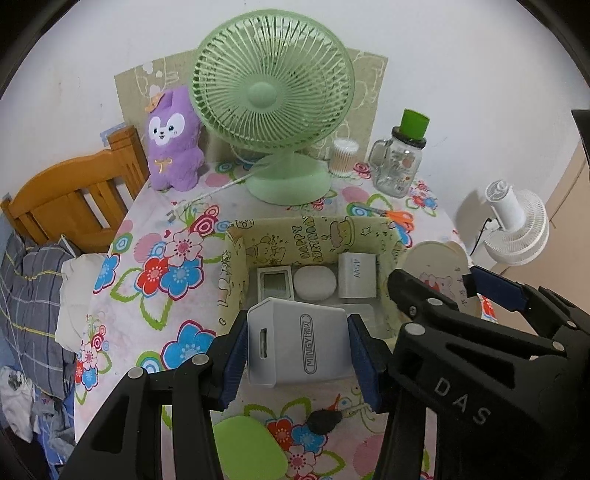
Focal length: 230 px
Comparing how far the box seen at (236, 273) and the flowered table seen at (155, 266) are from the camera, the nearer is the box.
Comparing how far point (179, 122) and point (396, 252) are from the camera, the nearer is point (396, 252).
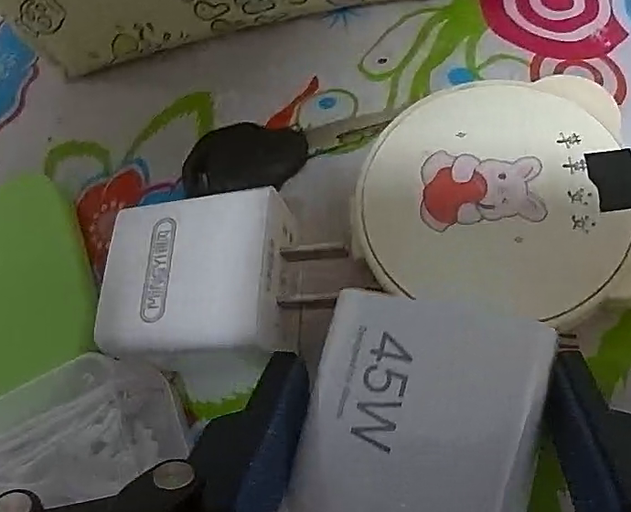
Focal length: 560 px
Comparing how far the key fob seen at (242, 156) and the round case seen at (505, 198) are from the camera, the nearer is the round case.
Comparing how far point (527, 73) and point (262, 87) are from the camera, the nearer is point (527, 73).
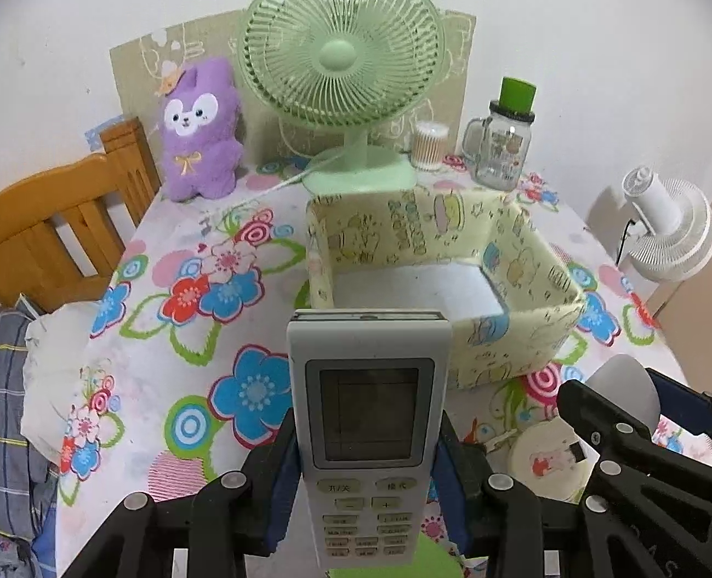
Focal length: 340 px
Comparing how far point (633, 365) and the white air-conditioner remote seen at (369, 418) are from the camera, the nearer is the white air-conditioner remote seen at (369, 418).
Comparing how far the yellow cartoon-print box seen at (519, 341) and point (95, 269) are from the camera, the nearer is the yellow cartoon-print box seen at (519, 341).
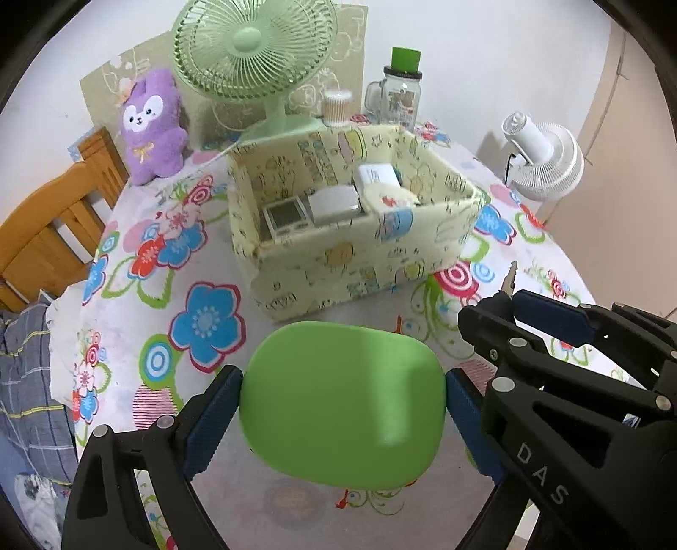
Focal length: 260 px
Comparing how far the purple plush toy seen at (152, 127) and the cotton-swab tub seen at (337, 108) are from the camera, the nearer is the purple plush toy.
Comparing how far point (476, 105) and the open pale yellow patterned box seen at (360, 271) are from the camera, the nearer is the open pale yellow patterned box seen at (360, 271).
